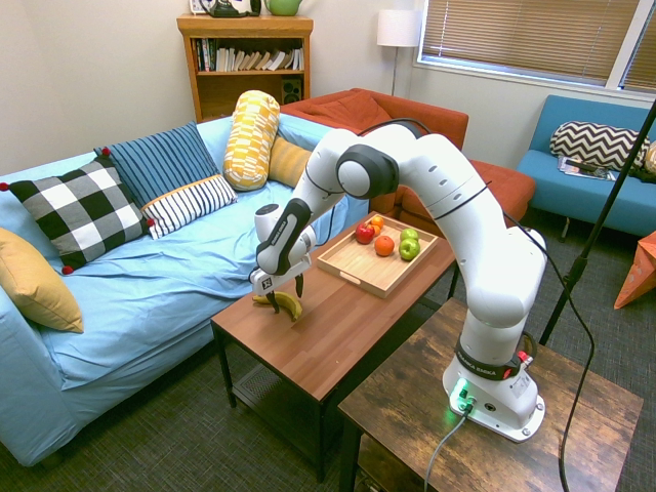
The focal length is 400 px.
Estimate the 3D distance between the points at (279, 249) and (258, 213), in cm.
16.1
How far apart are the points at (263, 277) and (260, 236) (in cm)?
12.9
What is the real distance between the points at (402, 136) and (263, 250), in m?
0.442
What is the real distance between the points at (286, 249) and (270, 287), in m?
0.262
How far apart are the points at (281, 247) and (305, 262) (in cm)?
28.4
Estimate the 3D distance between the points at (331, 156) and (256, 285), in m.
0.495
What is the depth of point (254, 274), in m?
1.157
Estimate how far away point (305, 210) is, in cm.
89.6
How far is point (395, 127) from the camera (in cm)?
78.3
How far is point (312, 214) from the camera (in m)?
0.906
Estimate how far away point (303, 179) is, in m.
0.902
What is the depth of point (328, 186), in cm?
86.7
